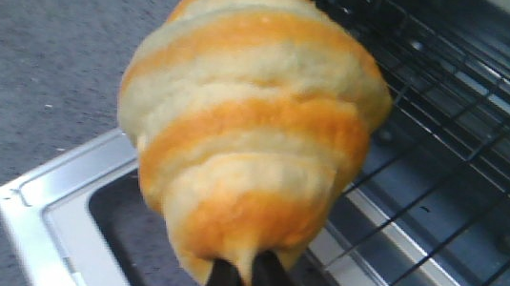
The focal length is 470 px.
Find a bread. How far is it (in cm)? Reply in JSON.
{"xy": [254, 126], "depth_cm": 11.1}
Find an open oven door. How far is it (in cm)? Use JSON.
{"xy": [63, 259], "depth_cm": 25.4}
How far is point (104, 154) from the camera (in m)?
0.29
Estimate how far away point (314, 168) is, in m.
0.12
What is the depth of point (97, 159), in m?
0.29
